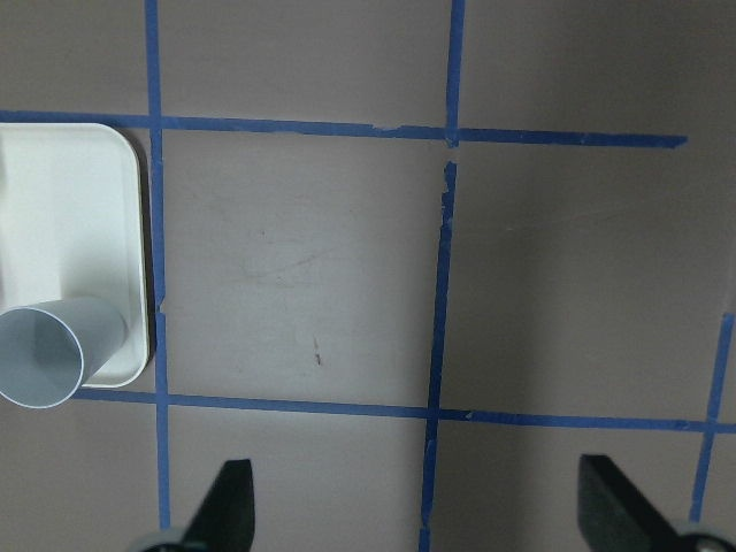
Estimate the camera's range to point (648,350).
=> The camera is 453 millimetres from point (648,350).
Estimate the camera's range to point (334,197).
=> The camera is 439 millimetres from point (334,197).
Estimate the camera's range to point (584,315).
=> The camera is 450 millimetres from point (584,315).
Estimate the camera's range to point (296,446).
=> The camera is 481 millimetres from point (296,446).
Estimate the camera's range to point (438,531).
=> The camera is 492 millimetres from point (438,531).
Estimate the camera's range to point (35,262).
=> The camera is 454 millimetres from point (35,262).
